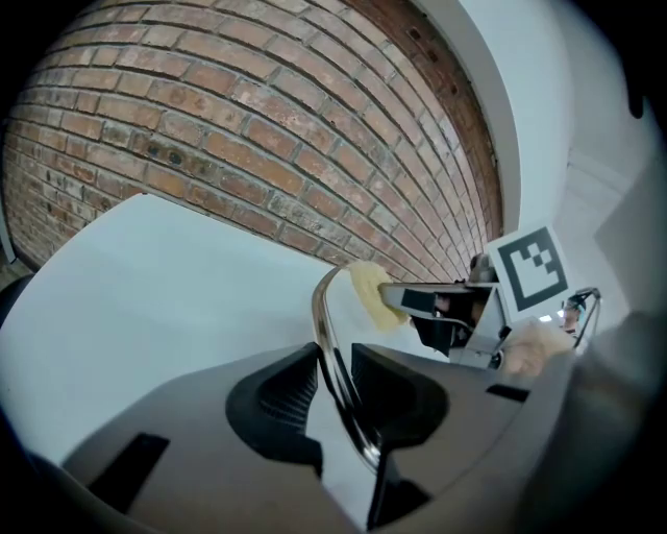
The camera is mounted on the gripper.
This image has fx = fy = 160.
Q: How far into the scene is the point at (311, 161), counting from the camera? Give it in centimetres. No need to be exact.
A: 31 centimetres
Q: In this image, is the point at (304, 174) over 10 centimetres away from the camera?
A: yep
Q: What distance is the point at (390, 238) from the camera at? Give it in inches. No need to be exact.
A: 20 inches
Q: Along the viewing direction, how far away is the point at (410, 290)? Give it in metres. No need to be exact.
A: 0.16 metres
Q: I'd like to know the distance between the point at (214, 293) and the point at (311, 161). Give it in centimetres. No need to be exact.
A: 32 centimetres
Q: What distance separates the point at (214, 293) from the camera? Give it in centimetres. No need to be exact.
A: 14 centimetres
